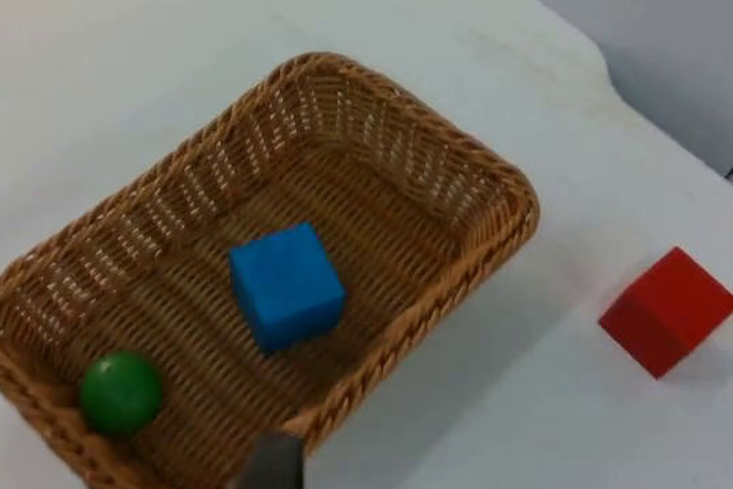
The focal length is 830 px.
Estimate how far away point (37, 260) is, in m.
0.483
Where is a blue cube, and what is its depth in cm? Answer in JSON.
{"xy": [287, 283], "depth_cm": 48.1}
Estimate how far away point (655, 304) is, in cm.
49.1
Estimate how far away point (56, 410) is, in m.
0.436
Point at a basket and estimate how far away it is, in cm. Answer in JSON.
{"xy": [457, 269], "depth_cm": 47.6}
